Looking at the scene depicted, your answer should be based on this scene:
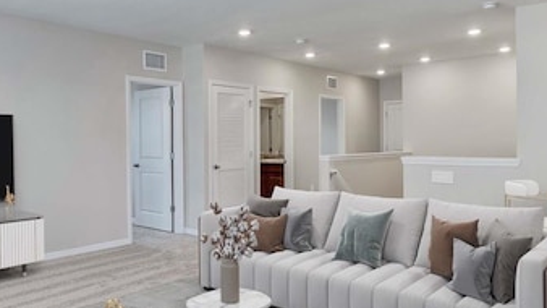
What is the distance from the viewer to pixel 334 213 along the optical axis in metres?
4.19

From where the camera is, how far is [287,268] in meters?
3.64

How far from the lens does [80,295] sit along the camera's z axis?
12.8 feet

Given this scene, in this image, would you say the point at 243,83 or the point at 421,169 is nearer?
the point at 421,169

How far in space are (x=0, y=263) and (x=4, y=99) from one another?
67.0 inches

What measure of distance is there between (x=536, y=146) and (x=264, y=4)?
10.1 feet

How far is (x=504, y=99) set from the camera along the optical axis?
808 centimetres

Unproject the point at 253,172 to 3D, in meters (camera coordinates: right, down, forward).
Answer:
(-0.34, 0.30, 7.49)

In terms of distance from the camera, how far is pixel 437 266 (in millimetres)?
3331

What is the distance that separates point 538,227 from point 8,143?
15.2 ft

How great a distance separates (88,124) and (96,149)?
1.06 feet

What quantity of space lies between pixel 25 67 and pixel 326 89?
5.40 m

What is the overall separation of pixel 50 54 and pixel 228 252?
3880 millimetres

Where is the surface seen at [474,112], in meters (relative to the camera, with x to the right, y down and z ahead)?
(3.11, -0.61, 8.31)

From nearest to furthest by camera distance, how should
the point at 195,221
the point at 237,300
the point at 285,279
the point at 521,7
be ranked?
1. the point at 237,300
2. the point at 285,279
3. the point at 521,7
4. the point at 195,221

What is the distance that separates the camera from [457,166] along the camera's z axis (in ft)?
18.5

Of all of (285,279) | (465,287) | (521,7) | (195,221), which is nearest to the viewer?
(465,287)

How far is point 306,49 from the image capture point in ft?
23.7

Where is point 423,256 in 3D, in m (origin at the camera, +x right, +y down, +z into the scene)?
(1.05, 0.74, 3.61)

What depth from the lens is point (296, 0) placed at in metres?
4.85

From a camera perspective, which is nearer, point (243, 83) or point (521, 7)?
point (521, 7)

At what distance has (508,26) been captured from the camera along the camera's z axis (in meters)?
6.31

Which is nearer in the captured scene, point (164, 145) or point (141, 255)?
point (141, 255)
